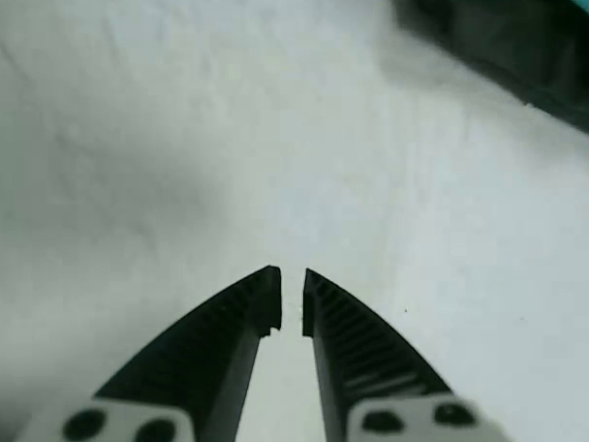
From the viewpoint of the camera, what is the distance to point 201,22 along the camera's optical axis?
0.171 m

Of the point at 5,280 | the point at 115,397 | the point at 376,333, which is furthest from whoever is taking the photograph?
the point at 5,280

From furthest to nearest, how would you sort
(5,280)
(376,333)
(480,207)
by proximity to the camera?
1. (480,207)
2. (5,280)
3. (376,333)

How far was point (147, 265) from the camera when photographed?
16.7 cm

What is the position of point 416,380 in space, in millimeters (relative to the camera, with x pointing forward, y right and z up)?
(87, 24, -32)

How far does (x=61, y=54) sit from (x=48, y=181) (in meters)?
0.047

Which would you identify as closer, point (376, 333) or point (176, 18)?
point (376, 333)

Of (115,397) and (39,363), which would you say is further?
(39,363)

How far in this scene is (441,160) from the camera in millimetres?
187

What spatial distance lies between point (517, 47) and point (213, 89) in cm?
12.0

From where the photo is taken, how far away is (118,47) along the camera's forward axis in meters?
0.166

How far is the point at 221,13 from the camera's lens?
0.565ft

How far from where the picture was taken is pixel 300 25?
177 millimetres

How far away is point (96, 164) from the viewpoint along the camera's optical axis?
16.4cm

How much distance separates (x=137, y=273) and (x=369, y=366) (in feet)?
0.351

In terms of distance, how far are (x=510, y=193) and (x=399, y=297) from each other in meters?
0.069

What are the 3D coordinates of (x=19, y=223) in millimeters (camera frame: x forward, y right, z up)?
(160, -98, -1)

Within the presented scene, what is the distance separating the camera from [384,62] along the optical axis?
183 millimetres

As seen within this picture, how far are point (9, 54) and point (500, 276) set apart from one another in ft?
0.703

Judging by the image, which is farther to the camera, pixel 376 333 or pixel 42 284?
pixel 42 284

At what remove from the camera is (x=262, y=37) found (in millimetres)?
175

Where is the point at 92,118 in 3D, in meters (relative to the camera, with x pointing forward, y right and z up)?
(0.164, -0.075, 0.038)

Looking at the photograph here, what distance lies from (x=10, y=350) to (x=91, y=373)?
0.029 meters
